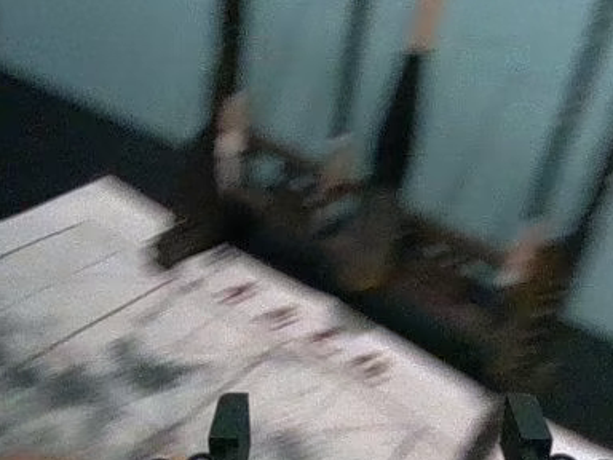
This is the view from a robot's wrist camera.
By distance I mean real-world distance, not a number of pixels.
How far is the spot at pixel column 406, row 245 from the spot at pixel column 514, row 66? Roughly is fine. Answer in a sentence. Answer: The spot at pixel column 514, row 66 lies at a distance from the spot at pixel column 406, row 245 of about 16 cm.
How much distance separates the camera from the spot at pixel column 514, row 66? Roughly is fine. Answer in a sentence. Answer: The depth at the spot at pixel column 514, row 66 is 41 cm.
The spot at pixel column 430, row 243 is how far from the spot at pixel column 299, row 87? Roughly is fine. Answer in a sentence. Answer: From the spot at pixel column 299, row 87 to the spot at pixel column 430, row 243 it is 22 cm.
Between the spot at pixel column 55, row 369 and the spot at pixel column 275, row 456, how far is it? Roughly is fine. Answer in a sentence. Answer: The actual distance between the spot at pixel column 275, row 456 and the spot at pixel column 55, row 369 is close to 14 cm.
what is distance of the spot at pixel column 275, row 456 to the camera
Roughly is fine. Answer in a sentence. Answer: The spot at pixel column 275, row 456 lies at roughly 33 cm from the camera.
